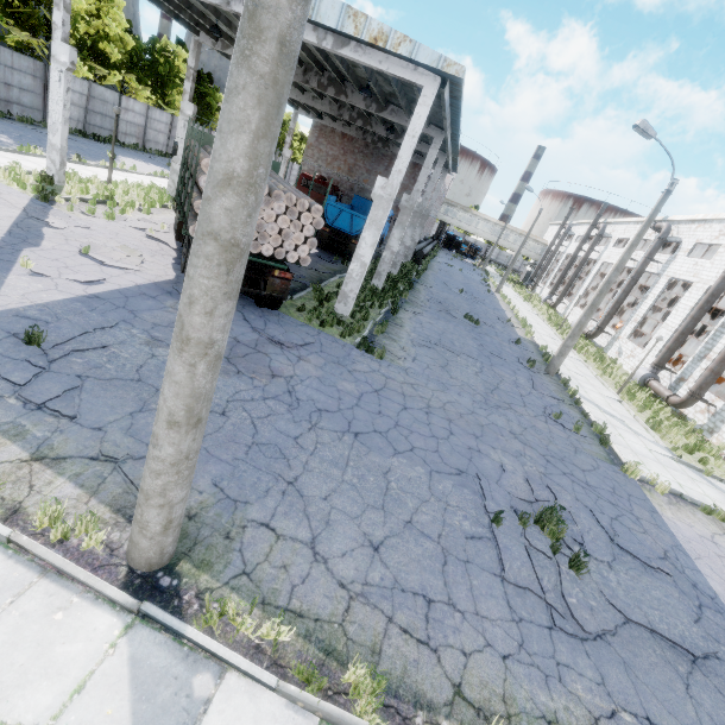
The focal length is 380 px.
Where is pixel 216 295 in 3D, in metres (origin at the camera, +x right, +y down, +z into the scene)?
(-1.11, -0.51, 2.87)

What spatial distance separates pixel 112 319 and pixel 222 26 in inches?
649

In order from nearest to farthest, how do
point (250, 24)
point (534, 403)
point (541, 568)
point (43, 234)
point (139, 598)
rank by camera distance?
point (250, 24)
point (139, 598)
point (541, 568)
point (43, 234)
point (534, 403)

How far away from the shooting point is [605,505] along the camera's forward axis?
911 centimetres

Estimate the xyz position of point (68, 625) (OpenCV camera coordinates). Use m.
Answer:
(-2.66, 2.38, 3.45)

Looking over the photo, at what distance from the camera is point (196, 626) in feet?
12.2

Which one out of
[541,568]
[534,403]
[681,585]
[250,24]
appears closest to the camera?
[250,24]

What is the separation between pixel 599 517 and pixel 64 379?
1072 centimetres

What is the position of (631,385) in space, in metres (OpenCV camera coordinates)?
(15.09, 1.28, 21.45)

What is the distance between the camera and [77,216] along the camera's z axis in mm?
12785

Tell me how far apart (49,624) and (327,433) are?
15.3 ft

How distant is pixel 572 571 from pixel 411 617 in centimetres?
356

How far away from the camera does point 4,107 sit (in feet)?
77.1

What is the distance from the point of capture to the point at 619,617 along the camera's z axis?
6.12m

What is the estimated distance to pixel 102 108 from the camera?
29.3m

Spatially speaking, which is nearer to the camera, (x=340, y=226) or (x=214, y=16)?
(x=214, y=16)

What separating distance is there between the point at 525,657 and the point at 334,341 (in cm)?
860

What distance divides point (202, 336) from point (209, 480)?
3.20 meters

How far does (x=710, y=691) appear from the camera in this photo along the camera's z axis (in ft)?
18.2

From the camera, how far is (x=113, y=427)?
559cm

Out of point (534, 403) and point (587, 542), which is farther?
point (534, 403)

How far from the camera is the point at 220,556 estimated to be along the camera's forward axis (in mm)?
4527

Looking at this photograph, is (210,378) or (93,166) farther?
(93,166)
